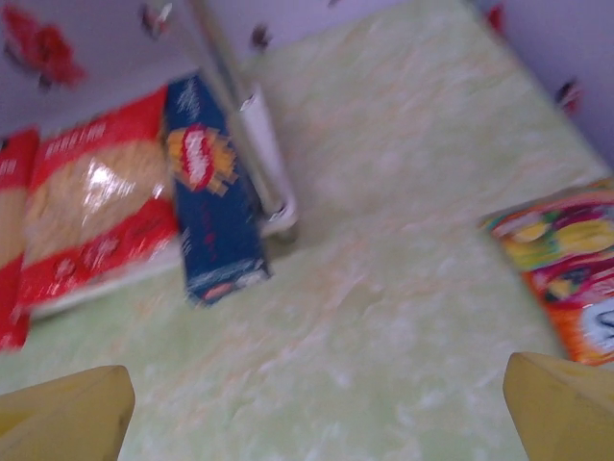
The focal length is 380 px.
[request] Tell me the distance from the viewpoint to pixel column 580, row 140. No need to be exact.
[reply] Around 16 inches.
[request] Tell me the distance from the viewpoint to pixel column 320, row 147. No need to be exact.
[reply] Around 19 inches.
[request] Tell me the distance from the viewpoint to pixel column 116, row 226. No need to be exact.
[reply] Around 14 inches.
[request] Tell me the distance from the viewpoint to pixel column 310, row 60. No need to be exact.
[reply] Around 22 inches.
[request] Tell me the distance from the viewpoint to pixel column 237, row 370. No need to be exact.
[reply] Around 14 inches.
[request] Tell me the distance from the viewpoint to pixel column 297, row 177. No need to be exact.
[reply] Around 18 inches.
